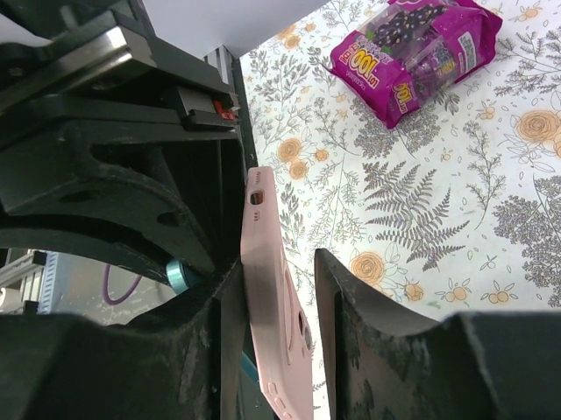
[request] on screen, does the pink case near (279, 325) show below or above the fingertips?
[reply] below
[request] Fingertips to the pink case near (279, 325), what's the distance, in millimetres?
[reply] 30
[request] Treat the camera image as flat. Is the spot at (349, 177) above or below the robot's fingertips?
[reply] above
